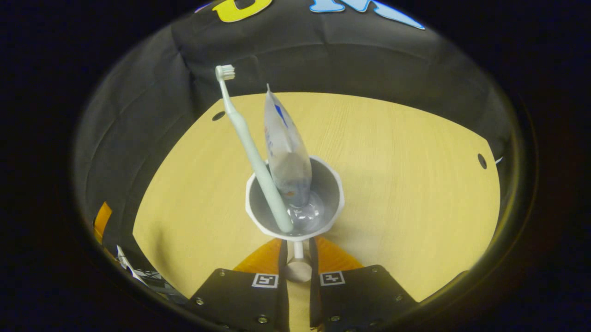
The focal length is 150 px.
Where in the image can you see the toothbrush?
[244, 143]

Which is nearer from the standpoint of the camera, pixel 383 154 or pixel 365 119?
pixel 383 154

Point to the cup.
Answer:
(295, 203)

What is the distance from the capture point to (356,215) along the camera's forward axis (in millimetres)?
195

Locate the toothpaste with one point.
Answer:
(284, 147)

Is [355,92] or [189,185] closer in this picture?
[189,185]

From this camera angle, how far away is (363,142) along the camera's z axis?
0.895 ft

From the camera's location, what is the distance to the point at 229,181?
0.279 meters

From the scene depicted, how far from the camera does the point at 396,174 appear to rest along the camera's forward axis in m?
0.215

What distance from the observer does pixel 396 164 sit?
0.226 metres

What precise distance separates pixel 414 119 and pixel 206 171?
56.5 centimetres

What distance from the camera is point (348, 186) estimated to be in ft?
0.743

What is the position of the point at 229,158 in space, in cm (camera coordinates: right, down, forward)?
(-15.7, -3.0, 32.2)

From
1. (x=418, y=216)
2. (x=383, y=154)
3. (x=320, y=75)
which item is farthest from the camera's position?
(x=320, y=75)

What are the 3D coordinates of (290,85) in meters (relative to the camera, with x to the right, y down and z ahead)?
(-0.025, -0.393, 0.514)

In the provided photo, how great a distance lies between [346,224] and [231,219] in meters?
0.188

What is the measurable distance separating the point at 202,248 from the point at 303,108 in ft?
1.513

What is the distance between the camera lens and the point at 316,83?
463 millimetres

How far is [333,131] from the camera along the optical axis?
31.0 centimetres

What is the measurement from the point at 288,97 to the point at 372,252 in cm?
53.4
